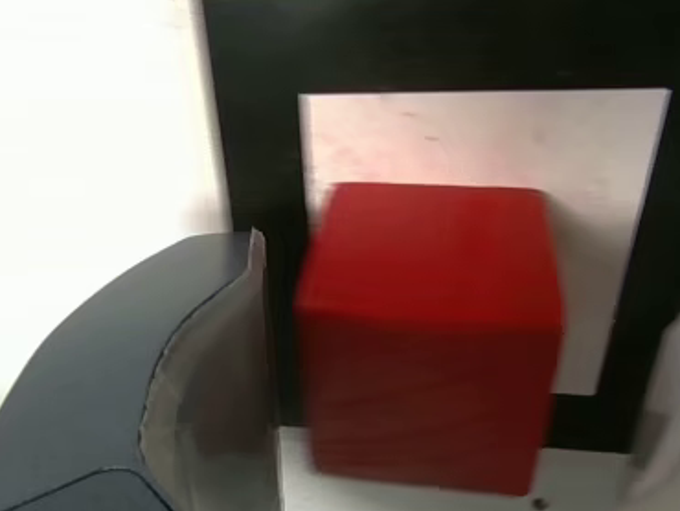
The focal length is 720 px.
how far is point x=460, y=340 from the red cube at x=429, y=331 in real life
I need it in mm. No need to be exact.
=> approximately 5 mm
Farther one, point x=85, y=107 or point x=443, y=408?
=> point x=85, y=107
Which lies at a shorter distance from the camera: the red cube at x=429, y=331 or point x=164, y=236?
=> the red cube at x=429, y=331
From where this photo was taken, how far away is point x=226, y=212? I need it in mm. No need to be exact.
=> approximately 150 mm
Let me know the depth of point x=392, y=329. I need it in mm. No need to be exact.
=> approximately 112 mm
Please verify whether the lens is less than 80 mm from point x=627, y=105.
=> no
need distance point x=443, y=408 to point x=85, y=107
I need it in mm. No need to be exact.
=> approximately 90 mm
